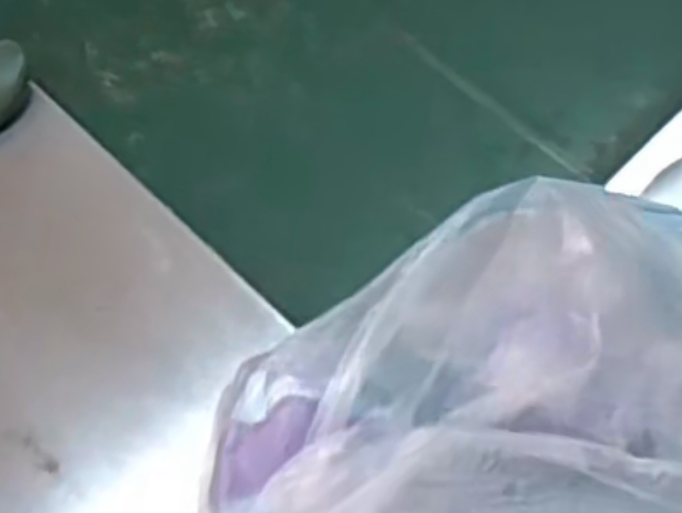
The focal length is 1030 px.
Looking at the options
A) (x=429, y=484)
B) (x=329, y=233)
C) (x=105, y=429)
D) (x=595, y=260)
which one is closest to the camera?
(x=429, y=484)

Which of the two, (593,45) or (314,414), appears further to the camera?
(593,45)

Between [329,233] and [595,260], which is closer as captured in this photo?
[595,260]

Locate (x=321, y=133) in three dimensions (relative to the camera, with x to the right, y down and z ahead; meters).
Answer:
(-0.016, -0.097, 0.803)

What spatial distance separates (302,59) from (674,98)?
29.2cm

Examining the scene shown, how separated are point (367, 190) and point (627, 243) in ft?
1.104

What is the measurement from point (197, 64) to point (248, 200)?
0.435 ft

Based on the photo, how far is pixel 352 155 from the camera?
0.795 m

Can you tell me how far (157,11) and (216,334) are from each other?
318 millimetres

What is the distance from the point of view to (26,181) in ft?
2.499

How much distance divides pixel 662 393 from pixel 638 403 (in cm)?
1.1

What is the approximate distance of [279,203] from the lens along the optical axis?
781mm

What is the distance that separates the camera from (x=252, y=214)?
777 millimetres

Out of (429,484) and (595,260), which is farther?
(595,260)

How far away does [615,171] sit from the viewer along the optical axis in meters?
0.752

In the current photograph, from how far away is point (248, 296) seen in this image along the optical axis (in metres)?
0.705

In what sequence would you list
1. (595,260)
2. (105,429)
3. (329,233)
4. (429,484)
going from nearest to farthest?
1. (429,484)
2. (595,260)
3. (105,429)
4. (329,233)

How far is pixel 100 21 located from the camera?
86.1 cm

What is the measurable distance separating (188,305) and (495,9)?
35.3 centimetres

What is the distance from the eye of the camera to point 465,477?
14.71 inches

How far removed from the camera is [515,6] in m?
0.833

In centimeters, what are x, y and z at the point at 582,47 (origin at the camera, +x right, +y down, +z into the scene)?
(19.2, -16.7, 81.1)

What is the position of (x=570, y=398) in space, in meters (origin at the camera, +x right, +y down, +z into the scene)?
(0.087, 0.053, 0.402)
